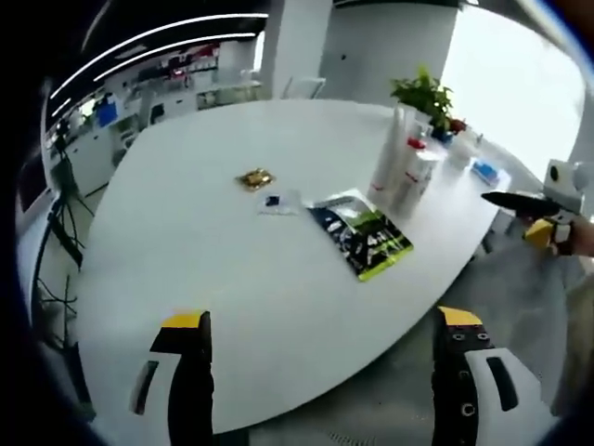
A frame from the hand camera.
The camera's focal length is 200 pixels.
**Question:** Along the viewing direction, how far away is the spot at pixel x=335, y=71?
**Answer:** 2.481m.

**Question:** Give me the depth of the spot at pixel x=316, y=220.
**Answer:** 0.306m.

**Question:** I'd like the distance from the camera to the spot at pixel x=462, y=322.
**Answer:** 0.068m.

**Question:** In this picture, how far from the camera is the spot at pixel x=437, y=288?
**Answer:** 0.244m.

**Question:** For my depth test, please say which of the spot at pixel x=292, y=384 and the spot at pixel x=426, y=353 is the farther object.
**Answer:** The spot at pixel x=426, y=353.

